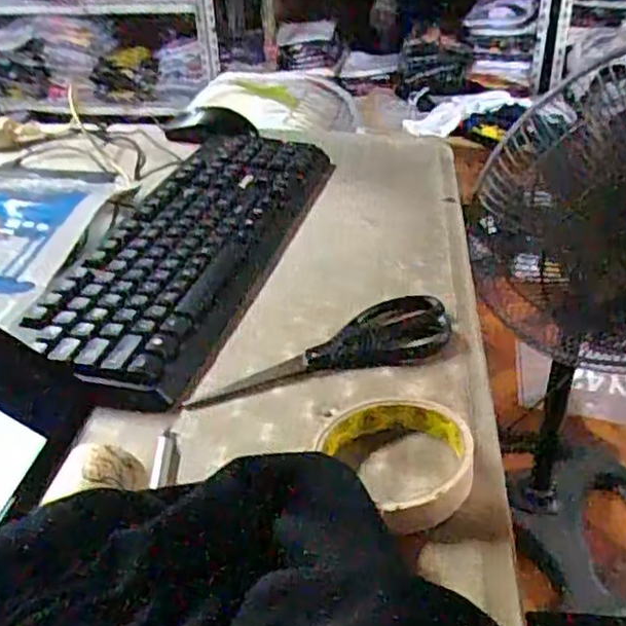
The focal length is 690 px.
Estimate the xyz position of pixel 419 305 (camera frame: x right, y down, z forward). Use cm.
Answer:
(7.9, -0.5, 51.0)

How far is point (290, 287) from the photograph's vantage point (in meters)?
0.555

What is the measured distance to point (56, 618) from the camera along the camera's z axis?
0.248m

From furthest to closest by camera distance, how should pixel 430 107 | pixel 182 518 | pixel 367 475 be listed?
pixel 430 107, pixel 367 475, pixel 182 518

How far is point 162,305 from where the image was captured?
0.500m

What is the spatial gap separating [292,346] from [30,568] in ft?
0.864

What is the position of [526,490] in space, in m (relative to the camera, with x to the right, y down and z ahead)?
(0.427, 0.355, 1.346)

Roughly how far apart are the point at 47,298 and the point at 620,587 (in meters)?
1.136

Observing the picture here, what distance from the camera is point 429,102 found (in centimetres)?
273.9

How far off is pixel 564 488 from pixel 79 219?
1114 millimetres

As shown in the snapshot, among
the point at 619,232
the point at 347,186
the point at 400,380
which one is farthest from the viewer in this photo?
the point at 619,232

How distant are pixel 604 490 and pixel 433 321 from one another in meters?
1.042

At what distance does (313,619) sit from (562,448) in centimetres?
131.5

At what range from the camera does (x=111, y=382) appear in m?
0.436

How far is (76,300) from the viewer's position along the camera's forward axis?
50.5cm

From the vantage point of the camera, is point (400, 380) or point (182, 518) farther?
point (400, 380)

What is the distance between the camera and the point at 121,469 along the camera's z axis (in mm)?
335

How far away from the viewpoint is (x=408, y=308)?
0.506 metres

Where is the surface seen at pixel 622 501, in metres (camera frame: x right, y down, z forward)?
(0.607, 0.369, 1.319)

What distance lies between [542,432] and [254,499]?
1.325 m

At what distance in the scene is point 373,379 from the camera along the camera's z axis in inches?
17.77

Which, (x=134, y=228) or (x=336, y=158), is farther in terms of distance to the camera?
(x=336, y=158)

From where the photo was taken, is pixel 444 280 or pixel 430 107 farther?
pixel 430 107
